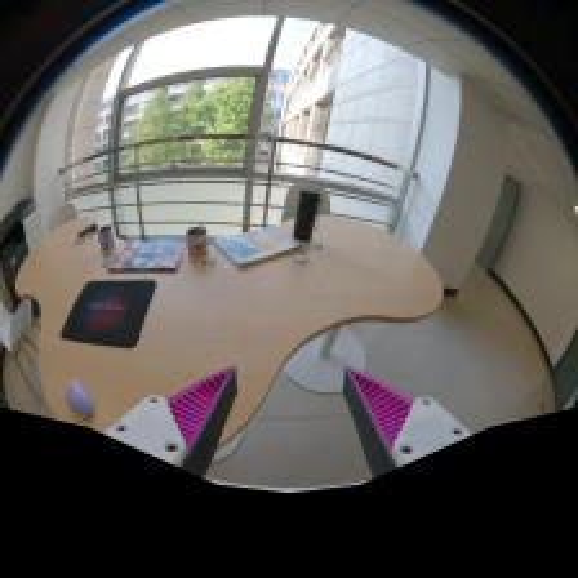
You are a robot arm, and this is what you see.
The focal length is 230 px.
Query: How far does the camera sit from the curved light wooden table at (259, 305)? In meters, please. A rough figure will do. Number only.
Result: 0.59
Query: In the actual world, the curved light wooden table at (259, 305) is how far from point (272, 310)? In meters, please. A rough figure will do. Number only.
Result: 0.04
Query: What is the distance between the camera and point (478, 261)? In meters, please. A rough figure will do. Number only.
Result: 3.25
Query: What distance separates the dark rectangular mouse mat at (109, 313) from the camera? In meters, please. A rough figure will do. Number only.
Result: 0.46
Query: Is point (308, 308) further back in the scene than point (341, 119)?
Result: Nope
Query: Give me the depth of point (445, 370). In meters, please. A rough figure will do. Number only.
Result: 1.38
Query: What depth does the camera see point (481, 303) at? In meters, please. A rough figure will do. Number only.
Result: 2.27
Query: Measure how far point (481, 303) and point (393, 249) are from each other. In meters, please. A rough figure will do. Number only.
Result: 2.50
